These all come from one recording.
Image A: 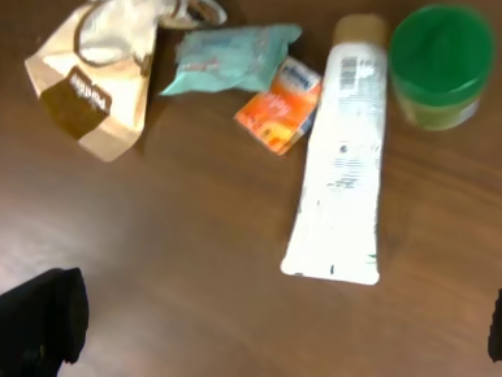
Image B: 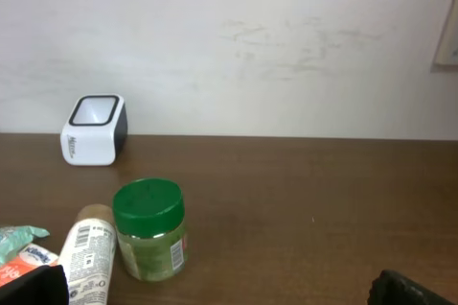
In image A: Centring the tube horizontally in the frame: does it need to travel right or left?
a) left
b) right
a
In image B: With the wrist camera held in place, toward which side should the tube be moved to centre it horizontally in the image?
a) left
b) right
b
